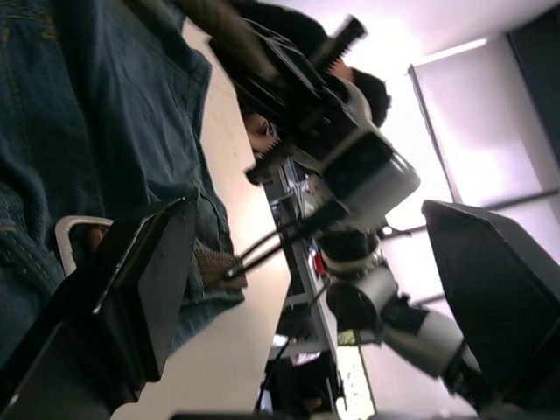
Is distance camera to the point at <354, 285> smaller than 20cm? No
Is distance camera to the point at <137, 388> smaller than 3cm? No
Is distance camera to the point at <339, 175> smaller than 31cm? Yes
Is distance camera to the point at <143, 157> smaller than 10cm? No
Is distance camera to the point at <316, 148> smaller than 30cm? Yes
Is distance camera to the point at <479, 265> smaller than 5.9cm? No
